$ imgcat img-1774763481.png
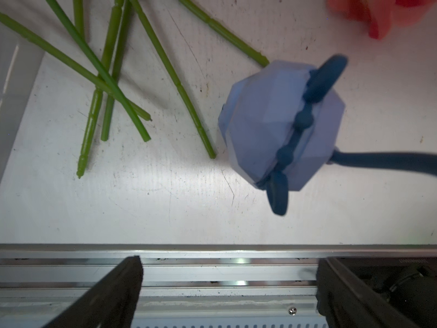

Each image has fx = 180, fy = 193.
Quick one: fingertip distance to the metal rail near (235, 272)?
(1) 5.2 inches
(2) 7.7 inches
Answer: 1
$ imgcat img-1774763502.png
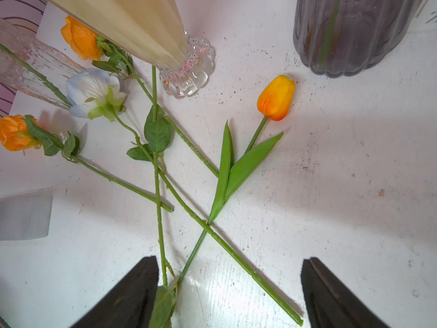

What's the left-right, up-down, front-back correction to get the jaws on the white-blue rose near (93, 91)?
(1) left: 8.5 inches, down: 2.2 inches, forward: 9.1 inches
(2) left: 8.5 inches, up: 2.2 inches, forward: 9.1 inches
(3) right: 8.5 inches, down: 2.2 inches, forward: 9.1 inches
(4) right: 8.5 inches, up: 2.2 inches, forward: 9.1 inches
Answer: 2
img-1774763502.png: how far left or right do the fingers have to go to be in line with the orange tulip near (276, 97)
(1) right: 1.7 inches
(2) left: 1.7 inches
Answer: 1
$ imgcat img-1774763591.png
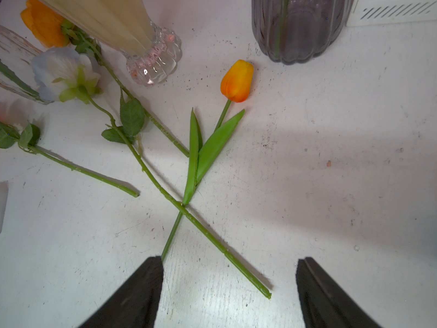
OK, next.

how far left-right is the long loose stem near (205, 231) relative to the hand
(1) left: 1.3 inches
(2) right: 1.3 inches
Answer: 1
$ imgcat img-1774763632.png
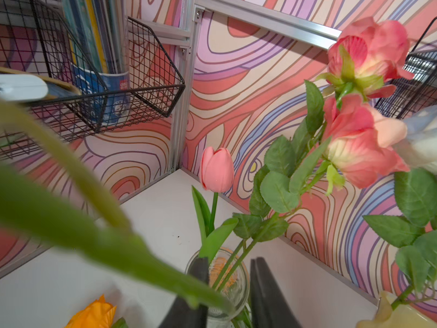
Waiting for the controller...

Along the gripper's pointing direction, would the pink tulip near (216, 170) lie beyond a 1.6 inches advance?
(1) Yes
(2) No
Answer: 1
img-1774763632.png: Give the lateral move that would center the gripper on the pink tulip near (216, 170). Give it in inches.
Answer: left: 0.7 inches
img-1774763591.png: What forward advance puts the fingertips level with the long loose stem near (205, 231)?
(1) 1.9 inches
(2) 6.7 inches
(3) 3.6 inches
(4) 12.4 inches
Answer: 3
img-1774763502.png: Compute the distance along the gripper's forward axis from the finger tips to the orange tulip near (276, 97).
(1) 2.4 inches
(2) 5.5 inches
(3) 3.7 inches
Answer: 2
